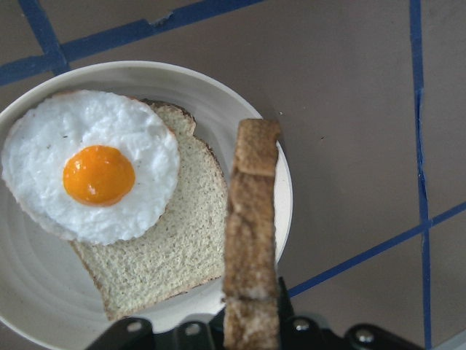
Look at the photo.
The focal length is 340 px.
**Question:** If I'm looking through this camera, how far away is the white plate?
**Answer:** Approximately 0.218 meters.

